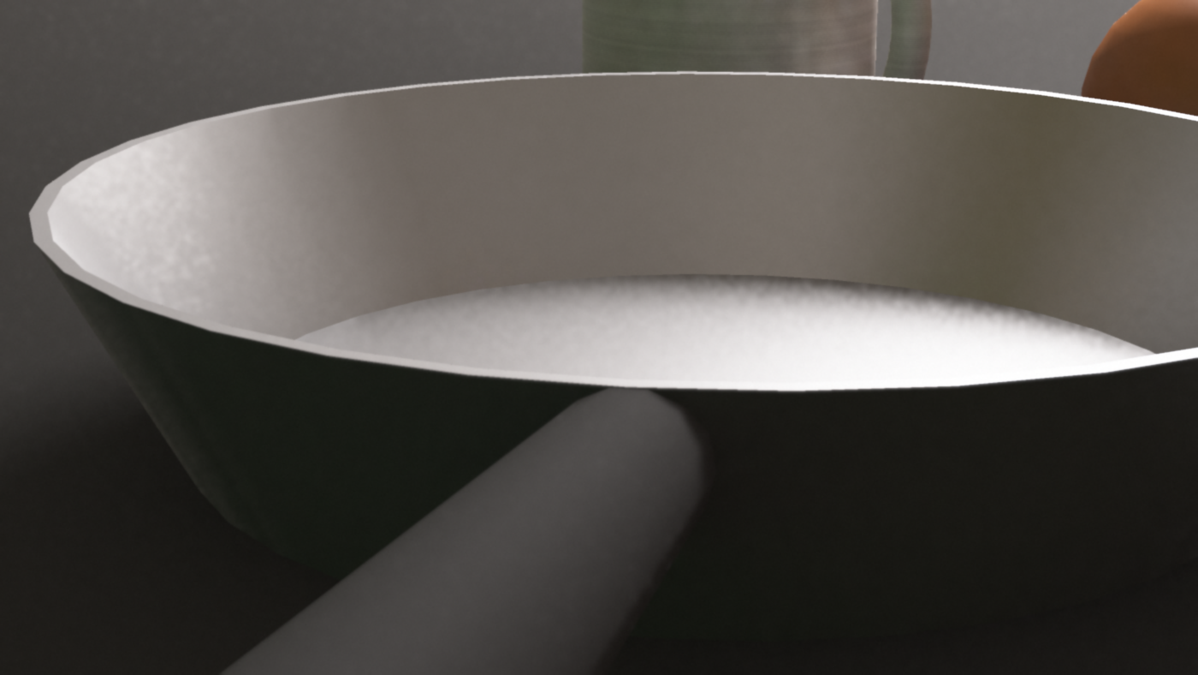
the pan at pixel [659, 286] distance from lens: 18.9 inches.
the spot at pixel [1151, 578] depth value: 13.1 inches.
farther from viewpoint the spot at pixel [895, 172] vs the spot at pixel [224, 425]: The spot at pixel [895, 172].
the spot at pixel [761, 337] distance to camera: 17.5 inches.
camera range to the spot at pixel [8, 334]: 18.1 inches.
